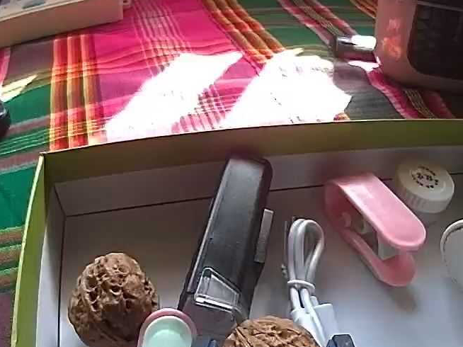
**Question:** Which direction of camera yaw, right or left, would bring the pink clip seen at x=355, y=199 closer to the middle of the image?
**Answer:** right

**Question:** If you counted objects on each side of the photo's vertical midline, which side's count, right or left, would leave out the pink clip?
**Answer:** left

